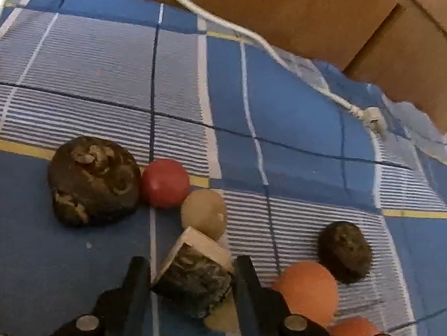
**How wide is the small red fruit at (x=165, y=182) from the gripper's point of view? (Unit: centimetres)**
About 2.5cm.

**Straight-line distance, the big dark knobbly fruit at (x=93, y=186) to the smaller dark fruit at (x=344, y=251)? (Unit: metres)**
About 0.153m.

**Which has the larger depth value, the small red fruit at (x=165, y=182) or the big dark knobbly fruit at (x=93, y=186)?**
The small red fruit.

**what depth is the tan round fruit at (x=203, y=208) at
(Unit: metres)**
About 0.147m.

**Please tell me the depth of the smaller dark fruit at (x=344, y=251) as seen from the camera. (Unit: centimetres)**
About 17.2cm.

